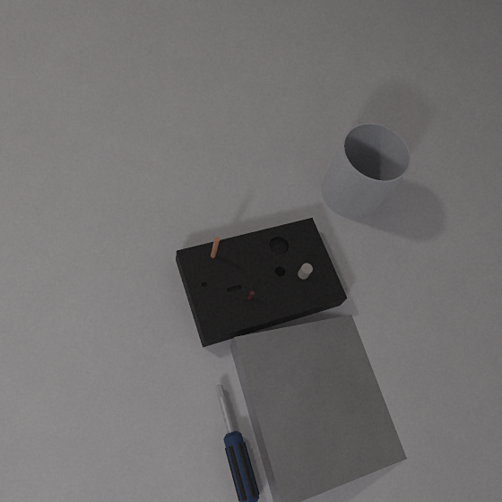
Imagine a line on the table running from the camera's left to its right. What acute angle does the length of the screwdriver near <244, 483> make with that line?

About 73 degrees.

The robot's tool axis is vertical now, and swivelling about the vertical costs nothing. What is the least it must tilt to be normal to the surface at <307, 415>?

About 14 degrees.

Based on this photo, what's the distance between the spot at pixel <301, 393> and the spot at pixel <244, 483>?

About 3 inches.

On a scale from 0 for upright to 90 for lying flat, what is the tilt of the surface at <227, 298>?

About 90 degrees.

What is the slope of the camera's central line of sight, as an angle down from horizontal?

About 64 degrees.

